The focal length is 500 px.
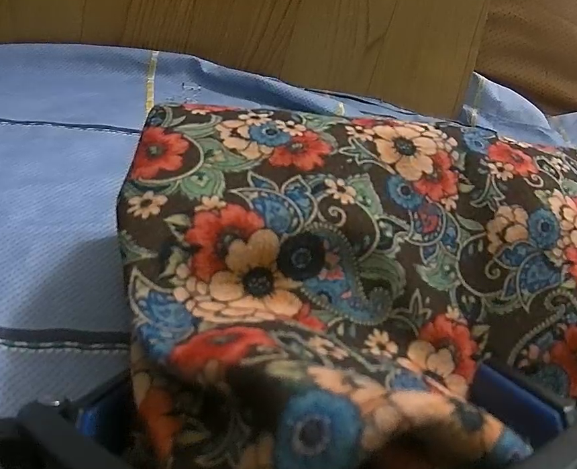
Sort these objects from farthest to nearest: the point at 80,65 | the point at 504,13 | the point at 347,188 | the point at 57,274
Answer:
the point at 504,13
the point at 80,65
the point at 57,274
the point at 347,188

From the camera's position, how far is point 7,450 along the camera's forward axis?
3.18 inches

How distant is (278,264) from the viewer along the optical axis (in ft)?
0.45

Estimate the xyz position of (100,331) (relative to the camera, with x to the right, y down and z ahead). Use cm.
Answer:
(-6.9, 3.5, 17.2)

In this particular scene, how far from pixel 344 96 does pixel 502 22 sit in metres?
0.20

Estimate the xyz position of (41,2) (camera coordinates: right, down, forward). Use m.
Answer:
(-0.205, -0.190, 0.345)

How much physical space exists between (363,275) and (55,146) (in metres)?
0.20

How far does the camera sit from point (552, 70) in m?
0.52

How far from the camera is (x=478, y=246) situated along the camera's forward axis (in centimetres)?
17.0

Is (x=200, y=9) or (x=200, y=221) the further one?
(x=200, y=9)

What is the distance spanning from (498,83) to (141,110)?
39.5cm

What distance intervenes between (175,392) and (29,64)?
0.33 meters

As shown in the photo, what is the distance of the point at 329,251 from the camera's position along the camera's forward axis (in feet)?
0.47

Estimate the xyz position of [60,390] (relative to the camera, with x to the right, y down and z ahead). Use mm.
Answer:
(-76, 51, 148)

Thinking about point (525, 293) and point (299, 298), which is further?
point (525, 293)

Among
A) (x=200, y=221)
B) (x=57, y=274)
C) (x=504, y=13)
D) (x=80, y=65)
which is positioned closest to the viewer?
(x=200, y=221)

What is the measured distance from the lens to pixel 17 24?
0.35 metres

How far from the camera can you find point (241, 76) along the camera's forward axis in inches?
15.29

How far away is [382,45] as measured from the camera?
459 mm

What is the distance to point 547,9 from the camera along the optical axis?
0.47 metres

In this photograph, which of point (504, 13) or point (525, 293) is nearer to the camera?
point (525, 293)

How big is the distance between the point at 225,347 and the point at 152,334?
0.058ft

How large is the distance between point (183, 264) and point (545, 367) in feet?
0.41
